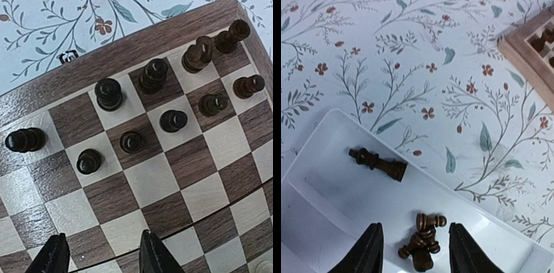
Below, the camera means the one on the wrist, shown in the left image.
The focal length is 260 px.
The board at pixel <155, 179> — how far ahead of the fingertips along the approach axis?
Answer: Approx. 2.8 in
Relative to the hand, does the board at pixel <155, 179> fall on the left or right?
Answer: Right
